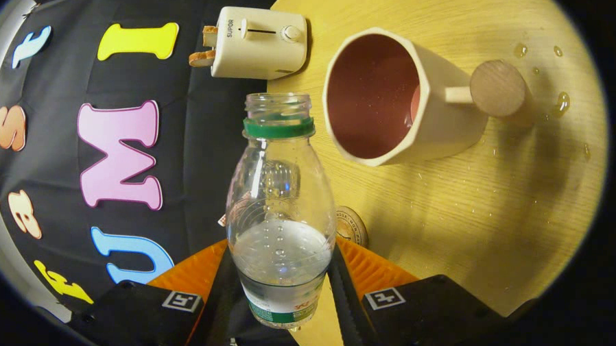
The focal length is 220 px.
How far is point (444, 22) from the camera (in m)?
0.136
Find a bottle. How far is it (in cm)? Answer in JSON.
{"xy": [280, 201], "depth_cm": 9.3}
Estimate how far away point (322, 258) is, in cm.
10.2
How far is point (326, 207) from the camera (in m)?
0.101
